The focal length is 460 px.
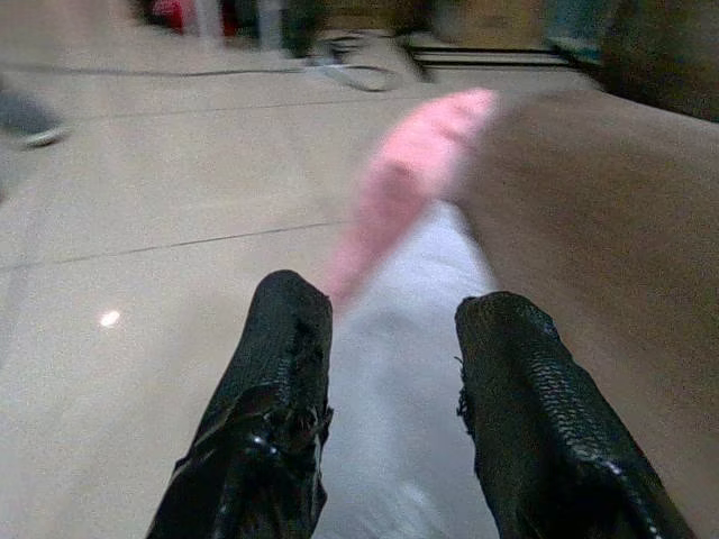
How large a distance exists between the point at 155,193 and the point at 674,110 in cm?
90.1

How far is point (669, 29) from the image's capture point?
491mm

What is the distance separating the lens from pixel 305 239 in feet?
2.91

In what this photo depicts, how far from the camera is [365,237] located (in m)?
0.54

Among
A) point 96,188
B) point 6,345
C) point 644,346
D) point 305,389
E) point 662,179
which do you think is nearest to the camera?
point 305,389

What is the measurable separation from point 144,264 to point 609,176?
749 mm

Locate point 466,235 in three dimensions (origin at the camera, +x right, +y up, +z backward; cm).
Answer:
(8.6, 2.6, -37.4)

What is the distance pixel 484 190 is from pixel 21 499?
62.2 cm

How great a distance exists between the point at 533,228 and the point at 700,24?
0.34 m

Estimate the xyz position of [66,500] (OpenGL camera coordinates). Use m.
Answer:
(-0.347, -0.273, -0.538)

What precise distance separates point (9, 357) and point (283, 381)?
2.620 feet

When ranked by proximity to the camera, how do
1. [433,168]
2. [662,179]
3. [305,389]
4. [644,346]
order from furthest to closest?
1. [433,168]
2. [662,179]
3. [644,346]
4. [305,389]

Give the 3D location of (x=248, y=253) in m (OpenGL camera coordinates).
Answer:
(-0.211, 0.026, -0.852)

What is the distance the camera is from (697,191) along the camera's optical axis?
340 mm

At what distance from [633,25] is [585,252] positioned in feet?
1.18

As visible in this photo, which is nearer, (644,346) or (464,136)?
(644,346)

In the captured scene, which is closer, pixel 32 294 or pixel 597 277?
pixel 597 277

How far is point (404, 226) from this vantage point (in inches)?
19.13

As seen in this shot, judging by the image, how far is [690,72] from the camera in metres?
0.50

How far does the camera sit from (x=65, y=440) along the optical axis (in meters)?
0.59

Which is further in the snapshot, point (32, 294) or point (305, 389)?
point (32, 294)

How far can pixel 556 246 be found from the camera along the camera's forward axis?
1.073 ft

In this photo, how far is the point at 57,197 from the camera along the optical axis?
3.041 feet
